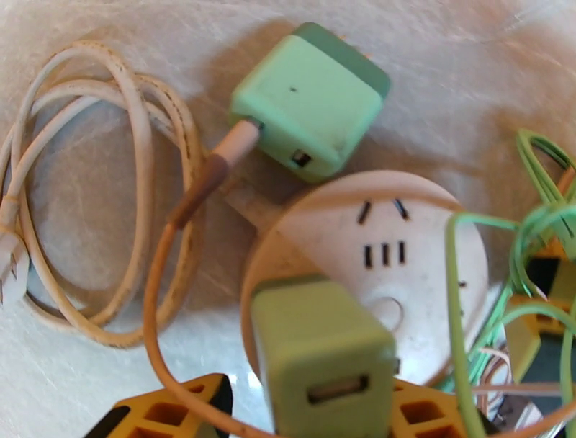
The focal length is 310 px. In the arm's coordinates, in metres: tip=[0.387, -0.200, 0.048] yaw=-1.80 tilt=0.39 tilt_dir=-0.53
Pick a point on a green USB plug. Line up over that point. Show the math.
Green USB plug: pixel (325, 361)
Going straight down, the gripper lands at: (284, 335)
Error right in the picture ≈ -0.002 m
Error up in the picture ≈ 0.029 m, ignoring height (the point only appears below the landing spot because of the viewpoint)
Picture right, in the arm's axes = (cos(yaw), sin(yaw)) = (cos(-1.80), sin(-1.80)) = (-0.227, -0.974)
Picture up, in the arm's axes = (-sin(yaw), cos(yaw)) = (0.974, -0.227)
Move = error right × picture right + error up × picture up = -0.002 × (-0.227, -0.974) + 0.029 × (0.974, -0.227) = (0.029, -0.005) m
Target = tip + move = (0.387, -0.200) + (0.029, -0.005) = (0.416, -0.205) m
Length of the move = √(0.029² + (-0.005)²) = 0.029 m
Lined up already (within 0.02 m)? 0.029 ≥ 0.02, so no
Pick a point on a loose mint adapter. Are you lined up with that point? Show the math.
Loose mint adapter: pixel (309, 107)
Going straight down, the gripper lands at: (284, 335)
Error right in the picture ≈ 0.004 m
Error up in the picture ≈ 0.086 m
Picture right, in the arm's axes = (cos(yaw), sin(yaw)) = (cos(-1.80), sin(-1.80)) = (-0.227, -0.974)
Picture up, in the arm's axes = (-sin(yaw), cos(yaw)) = (0.974, -0.227)
Move = error right × picture right + error up × picture up = 0.004 × (-0.227, -0.974) + 0.086 × (0.974, -0.227) = (0.083, -0.023) m
Target = tip + move = (0.387, -0.200) + (0.083, -0.023) = (0.470, -0.223) m
Length of the move = √(0.083² + (-0.023)²) = 0.086 m
Lined up (within 0.02 m)? 0.086 ≥ 0.02, so no
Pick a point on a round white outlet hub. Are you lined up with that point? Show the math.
Round white outlet hub: pixel (402, 253)
Going straight down, the gripper lands at: (284, 335)
Error right in the picture ≈ 0.037 m
Error up in the picture ≈ 0.040 m
Picture right, in the arm's axes = (cos(yaw), sin(yaw)) = (cos(-1.80), sin(-1.80)) = (-0.227, -0.974)
Picture up, in the arm's axes = (-sin(yaw), cos(yaw)) = (0.974, -0.227)
Move = error right × picture right + error up × picture up = 0.037 × (-0.227, -0.974) + 0.040 × (0.974, -0.227) = (0.031, -0.045) m
Target = tip + move = (0.387, -0.200) + (0.031, -0.045) = (0.418, -0.245) m
Length of the move = √(0.031² + (-0.045)²) = 0.055 m
Lined up (within 0.02 m)? 0.055 ≥ 0.02, so no
